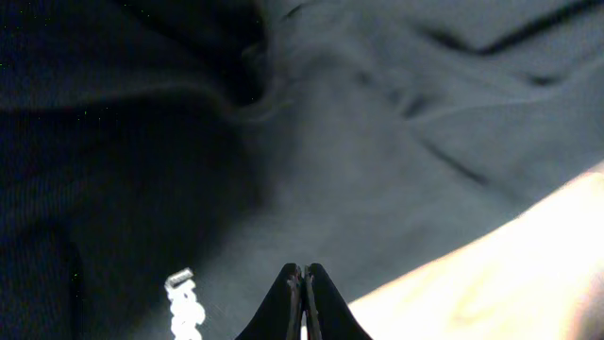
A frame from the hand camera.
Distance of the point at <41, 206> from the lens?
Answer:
0.097m
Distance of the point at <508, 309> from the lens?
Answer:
0.235m
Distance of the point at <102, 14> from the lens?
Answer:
0.099m
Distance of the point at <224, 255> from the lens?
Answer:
0.128m
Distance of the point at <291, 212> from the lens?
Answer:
0.143m
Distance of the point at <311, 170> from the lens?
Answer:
0.143m
